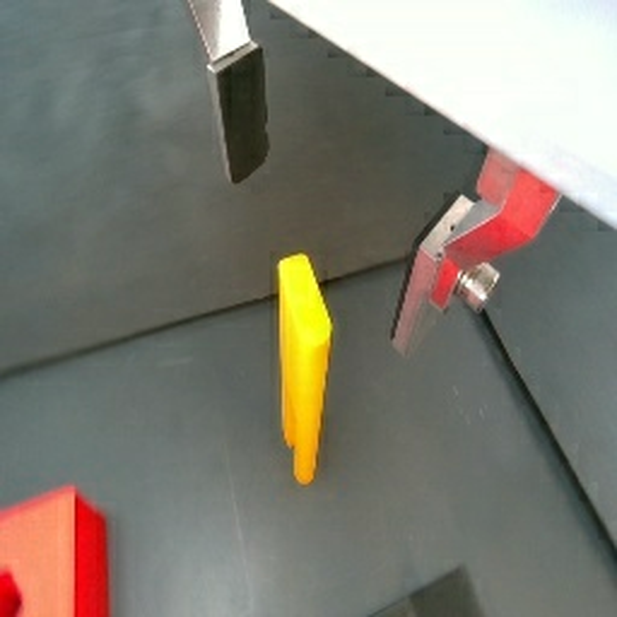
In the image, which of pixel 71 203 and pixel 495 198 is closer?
pixel 495 198

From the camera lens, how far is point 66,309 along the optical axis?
0.314 meters

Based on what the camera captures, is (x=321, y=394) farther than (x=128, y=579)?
No

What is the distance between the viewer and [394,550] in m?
0.265

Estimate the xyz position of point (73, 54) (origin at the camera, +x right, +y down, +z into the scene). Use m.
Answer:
(-0.175, -0.147, 0.286)

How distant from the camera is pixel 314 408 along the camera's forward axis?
0.203 m

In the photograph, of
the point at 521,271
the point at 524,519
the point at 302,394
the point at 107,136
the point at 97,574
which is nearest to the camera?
the point at 302,394

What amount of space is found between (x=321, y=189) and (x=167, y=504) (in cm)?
23.6

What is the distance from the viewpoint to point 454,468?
29.3cm

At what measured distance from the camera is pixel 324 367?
0.587 feet

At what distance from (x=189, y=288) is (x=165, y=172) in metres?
0.076

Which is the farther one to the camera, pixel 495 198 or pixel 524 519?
pixel 524 519

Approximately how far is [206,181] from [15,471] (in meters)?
0.224

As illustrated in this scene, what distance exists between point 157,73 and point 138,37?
24 millimetres

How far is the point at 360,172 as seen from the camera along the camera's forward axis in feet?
1.158

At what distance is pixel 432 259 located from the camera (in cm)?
11.4

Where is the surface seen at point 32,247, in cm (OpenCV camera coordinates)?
(-21.7, -3.7, 30.0)

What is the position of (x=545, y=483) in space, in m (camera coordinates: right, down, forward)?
(0.190, 0.102, 0.290)

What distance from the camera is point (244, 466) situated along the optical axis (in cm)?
28.9

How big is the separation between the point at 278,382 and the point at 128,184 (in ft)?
0.576

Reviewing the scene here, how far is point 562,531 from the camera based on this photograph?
0.274 metres

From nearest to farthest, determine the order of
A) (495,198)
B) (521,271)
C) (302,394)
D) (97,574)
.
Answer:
(495,198) → (302,394) → (97,574) → (521,271)

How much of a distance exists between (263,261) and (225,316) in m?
0.053
